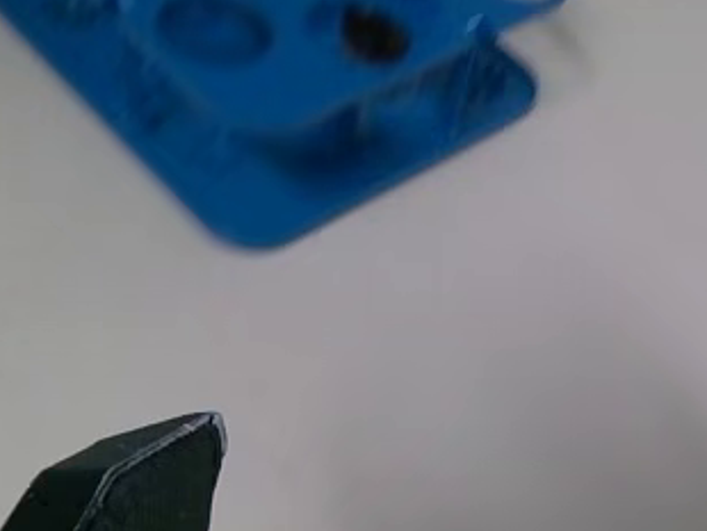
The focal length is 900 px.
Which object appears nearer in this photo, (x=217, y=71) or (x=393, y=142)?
(x=217, y=71)

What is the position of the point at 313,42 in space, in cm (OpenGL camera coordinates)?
(-0.9, 5.6, -23.9)

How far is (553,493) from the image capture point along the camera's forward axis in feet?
0.688

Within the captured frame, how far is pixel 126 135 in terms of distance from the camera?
0.848 feet

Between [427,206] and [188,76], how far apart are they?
79 mm

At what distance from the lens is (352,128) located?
274 millimetres

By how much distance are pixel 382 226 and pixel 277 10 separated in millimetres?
62

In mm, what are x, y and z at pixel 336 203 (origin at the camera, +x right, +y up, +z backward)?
(-4, 17, -256)

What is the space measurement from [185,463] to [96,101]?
191 mm

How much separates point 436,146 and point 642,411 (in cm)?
10.0

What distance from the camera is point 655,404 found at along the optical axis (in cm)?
23.1

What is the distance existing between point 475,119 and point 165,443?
0.714ft

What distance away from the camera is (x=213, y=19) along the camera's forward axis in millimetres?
242

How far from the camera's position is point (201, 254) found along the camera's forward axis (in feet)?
0.790

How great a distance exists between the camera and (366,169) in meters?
0.266

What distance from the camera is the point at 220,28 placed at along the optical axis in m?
0.241

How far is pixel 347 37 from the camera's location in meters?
0.246

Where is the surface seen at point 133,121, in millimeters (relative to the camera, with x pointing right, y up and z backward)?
(-59, 38, -261)

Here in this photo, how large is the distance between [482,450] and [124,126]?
0.431 feet
